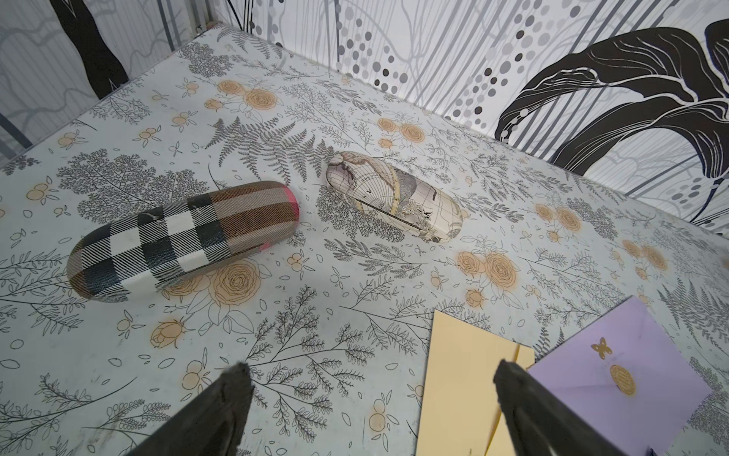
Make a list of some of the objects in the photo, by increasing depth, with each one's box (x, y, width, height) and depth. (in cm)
plaid glasses case: [67, 181, 232, 121], 18.2 cm
yellow envelope: [417, 312, 117, 144], 21.4 cm
beige patterned glasses case: [326, 151, 138, 92], 26.3 cm
purple envelope: [528, 297, 183, 159], 27.2 cm

